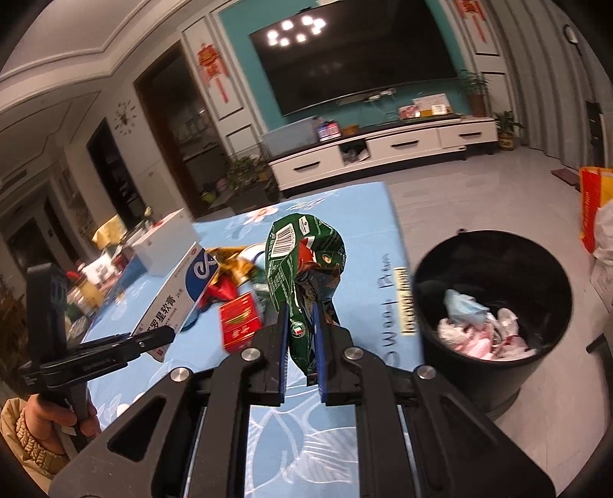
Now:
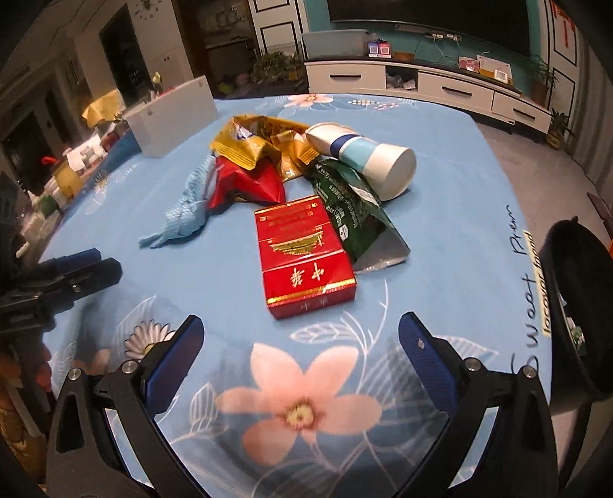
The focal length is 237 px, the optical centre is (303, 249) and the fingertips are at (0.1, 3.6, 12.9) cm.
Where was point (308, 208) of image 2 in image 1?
[244, 300]
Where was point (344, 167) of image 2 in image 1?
[260, 272]
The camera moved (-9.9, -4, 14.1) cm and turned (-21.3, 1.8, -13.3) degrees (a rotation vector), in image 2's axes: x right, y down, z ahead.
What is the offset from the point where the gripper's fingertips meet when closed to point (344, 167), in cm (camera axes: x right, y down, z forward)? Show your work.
Same point in image 1: (260, 272)
Lens distortion: small
Corrected for the turn = (260, 272) rotated by (21.3, -1.8, 13.3) degrees = (257, 171)
Parallax in x = 257 − 344 = -87 px
Pixels from centre = 257 − 303 = -46 px
Depth = (focal length × move right − pixels from centre × move ahead) ÷ parallax = (237 × (-9.9) − (-46) × 14.1) ÷ (-87) = (-2346.3 − (-648.6)) ÷ (-87) = -1697.7 ÷ (-87) = 19.5 cm
Right of the camera ≈ 3.6 cm
Down from the camera ≈ -7.1 cm
From the fingertips = (right, down, depth) − fingertips = (3.6, -7.1, 19.5) − (0.1, 3.6, 12.9) = (3.5, -10.7, 6.6) cm
Between the fingers? no
